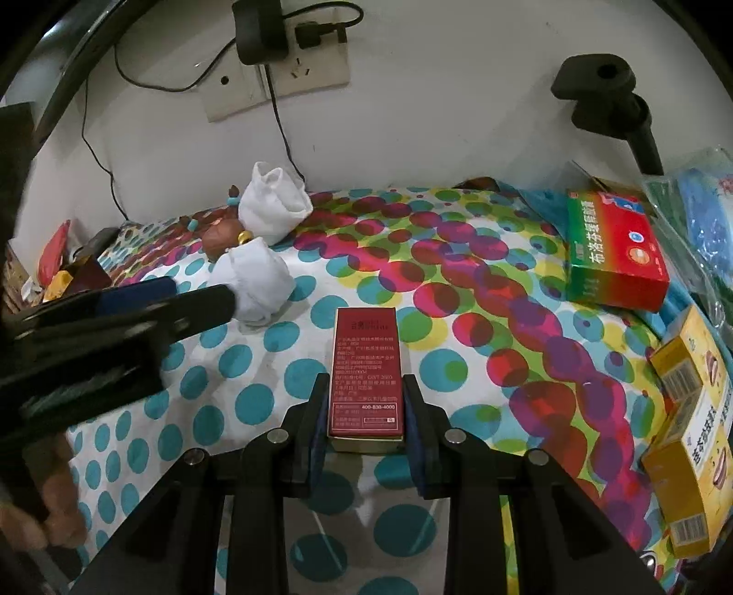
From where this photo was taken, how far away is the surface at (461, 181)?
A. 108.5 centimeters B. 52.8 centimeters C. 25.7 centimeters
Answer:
C
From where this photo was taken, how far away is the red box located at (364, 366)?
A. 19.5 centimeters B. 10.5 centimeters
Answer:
B
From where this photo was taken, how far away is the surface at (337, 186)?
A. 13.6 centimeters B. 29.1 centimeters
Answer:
B
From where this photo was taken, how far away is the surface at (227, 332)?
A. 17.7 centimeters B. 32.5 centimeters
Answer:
A
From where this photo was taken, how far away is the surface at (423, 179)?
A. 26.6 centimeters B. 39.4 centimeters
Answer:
A
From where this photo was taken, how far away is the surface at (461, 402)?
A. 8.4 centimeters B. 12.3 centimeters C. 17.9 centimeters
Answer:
B
